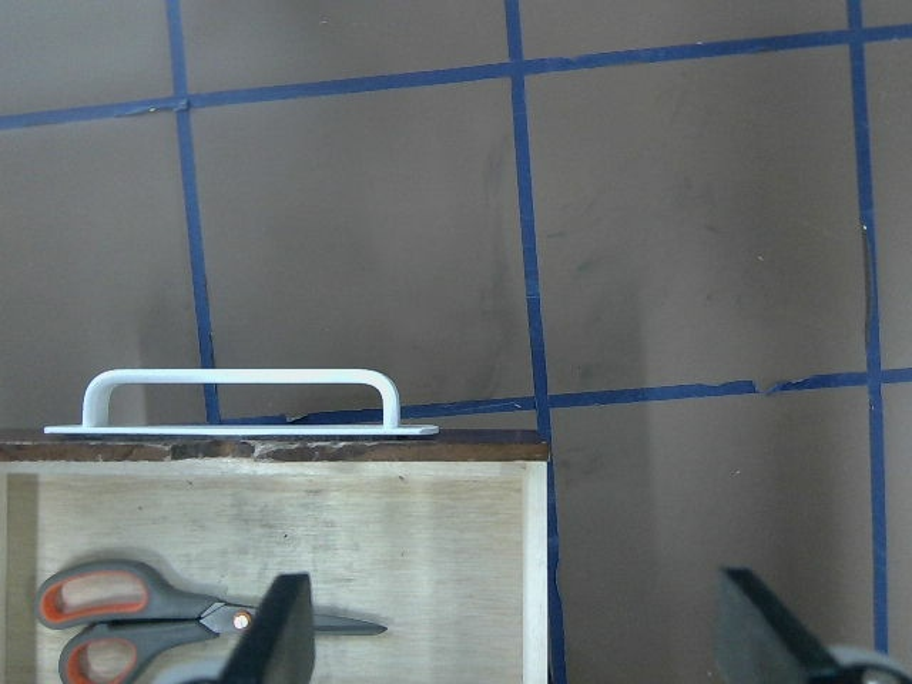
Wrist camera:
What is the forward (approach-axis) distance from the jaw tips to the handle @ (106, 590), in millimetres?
210 millimetres
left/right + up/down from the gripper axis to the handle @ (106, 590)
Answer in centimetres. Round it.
left 22 centimetres, down 11 centimetres
